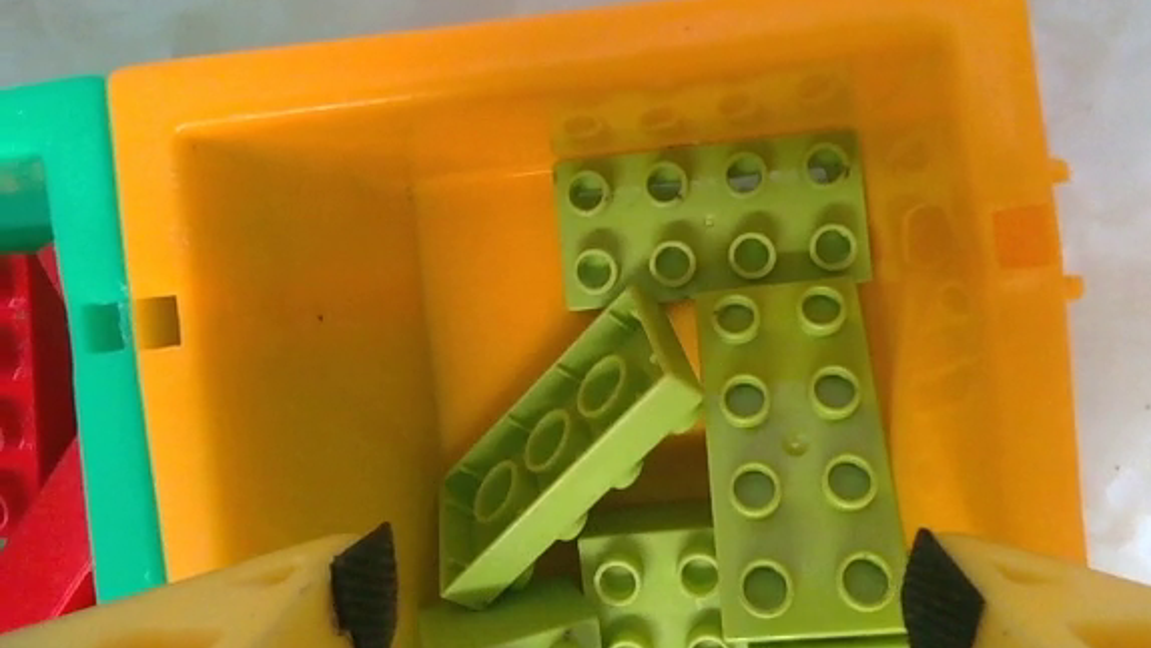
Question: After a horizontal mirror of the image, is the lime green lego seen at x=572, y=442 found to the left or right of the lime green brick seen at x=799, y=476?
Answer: right

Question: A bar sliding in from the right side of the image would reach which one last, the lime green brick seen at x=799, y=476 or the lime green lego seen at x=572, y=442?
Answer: the lime green lego

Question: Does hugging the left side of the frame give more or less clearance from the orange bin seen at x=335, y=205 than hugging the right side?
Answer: less

